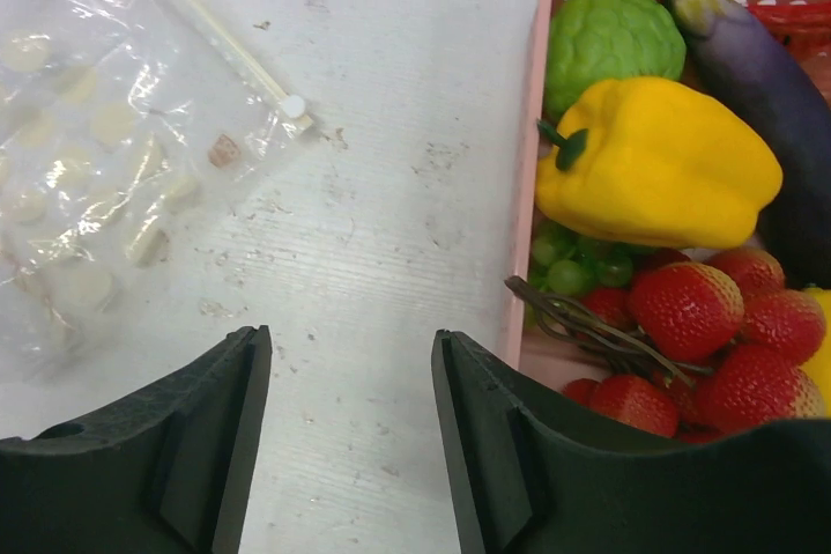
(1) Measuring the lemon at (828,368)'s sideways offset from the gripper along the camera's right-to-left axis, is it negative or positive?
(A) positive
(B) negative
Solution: B
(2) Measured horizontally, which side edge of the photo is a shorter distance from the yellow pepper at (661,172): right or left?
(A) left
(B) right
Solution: B
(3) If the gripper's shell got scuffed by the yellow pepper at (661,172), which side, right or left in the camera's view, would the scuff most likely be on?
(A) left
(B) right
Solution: B
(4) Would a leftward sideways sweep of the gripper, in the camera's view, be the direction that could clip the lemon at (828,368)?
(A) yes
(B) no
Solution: B
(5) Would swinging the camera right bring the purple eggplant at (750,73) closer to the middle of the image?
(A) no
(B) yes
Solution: B
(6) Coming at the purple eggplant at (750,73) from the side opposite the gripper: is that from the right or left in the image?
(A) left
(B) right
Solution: B
